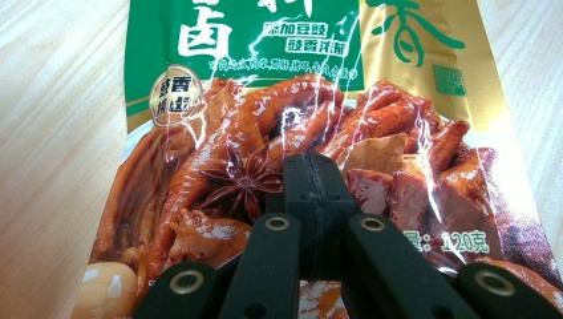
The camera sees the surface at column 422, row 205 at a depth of 10.8 centimeters.
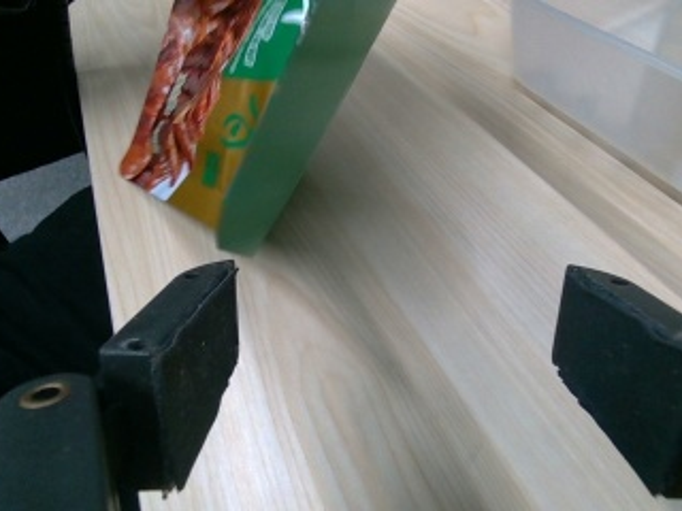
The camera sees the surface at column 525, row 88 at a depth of 22.6 centimeters.
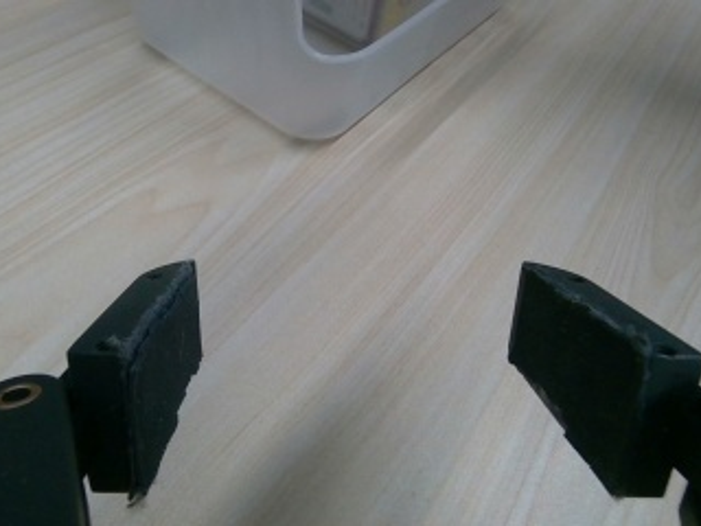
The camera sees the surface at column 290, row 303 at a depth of 17.5 centimeters.
